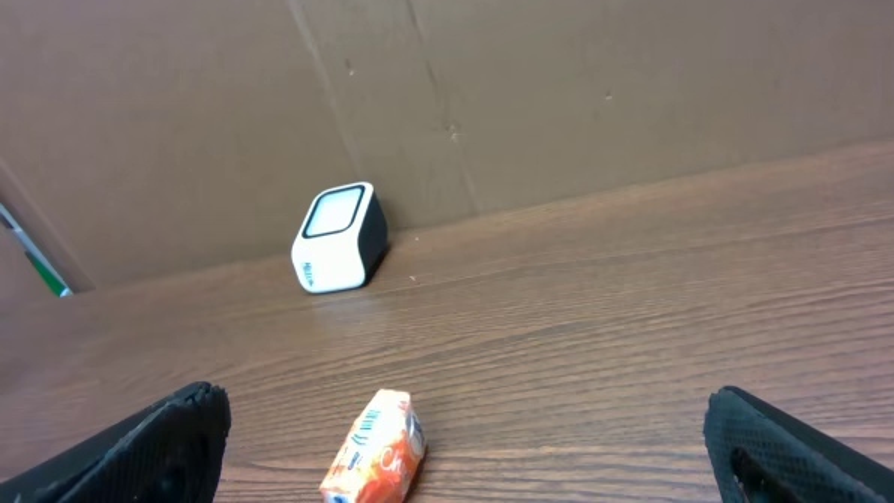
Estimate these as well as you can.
### how far till the fingertips are even with the orange packet
0.127 m

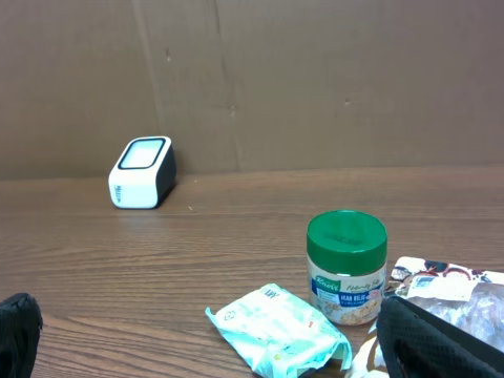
### how far till the fingertips are even with the green-lidded jar
0.158 m

